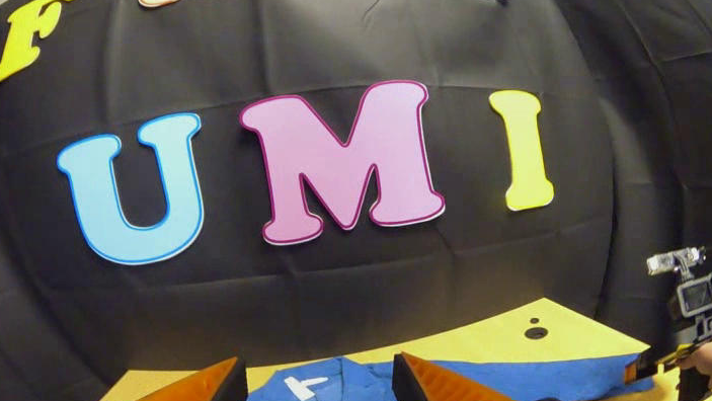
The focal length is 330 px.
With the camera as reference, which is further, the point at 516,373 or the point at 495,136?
the point at 495,136

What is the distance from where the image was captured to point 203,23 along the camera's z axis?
527mm

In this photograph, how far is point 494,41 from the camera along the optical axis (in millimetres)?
658

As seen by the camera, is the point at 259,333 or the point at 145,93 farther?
the point at 259,333

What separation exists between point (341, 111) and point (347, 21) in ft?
0.774

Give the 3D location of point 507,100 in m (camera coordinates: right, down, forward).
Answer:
(0.356, -0.263, 0.662)

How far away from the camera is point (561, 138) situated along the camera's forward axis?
70.8 cm

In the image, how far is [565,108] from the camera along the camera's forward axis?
0.711 metres

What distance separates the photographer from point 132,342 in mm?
555

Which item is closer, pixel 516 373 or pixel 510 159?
pixel 516 373

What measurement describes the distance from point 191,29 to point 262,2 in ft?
0.532

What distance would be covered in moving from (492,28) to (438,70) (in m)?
0.246

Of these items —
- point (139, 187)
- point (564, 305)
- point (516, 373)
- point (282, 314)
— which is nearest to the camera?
point (516, 373)

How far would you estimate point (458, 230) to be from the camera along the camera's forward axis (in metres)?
0.657

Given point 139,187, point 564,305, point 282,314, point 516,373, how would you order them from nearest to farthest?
point 516,373, point 139,187, point 282,314, point 564,305

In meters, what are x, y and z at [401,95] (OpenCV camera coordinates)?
(0.094, -0.235, 0.607)

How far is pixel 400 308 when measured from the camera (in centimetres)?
65.4

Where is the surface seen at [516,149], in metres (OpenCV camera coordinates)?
(0.367, -0.136, 0.670)

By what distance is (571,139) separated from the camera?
2.352 ft

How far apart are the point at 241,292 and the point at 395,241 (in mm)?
330

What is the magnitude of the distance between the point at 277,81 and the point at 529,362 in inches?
30.15

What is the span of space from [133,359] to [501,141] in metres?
1.053

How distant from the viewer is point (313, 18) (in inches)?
22.55
